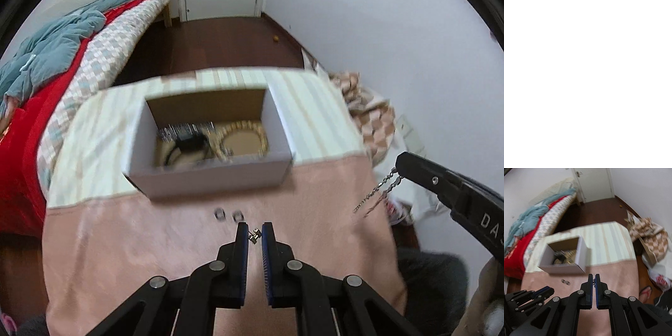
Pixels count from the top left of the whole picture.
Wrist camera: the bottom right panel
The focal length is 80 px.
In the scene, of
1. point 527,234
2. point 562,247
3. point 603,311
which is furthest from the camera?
point 527,234

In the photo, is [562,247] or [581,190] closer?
[562,247]

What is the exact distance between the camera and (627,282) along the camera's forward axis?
0.211 metres

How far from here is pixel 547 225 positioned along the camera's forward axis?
647 millimetres

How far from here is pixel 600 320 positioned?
0.533 ft

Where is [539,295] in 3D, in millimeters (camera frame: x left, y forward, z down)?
(99, 120, 85)

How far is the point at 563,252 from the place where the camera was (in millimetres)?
358

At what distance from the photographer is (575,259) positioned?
0.318 metres

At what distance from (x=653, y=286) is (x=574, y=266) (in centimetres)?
68.7

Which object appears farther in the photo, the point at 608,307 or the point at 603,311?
the point at 603,311

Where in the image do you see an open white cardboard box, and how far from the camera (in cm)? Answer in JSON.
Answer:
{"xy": [563, 268], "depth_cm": 25.3}

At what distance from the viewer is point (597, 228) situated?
394 mm

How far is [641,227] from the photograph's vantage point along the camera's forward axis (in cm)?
50.7

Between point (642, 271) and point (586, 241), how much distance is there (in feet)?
1.921

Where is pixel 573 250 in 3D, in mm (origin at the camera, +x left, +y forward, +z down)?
(66, 351, -7)

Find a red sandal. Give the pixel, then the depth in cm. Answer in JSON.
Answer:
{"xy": [646, 292], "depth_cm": 43.2}

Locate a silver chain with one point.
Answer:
(594,282)

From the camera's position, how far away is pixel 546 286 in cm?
16.7

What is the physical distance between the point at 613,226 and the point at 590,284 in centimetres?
33.9

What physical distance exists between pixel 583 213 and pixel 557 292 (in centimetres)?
163.1
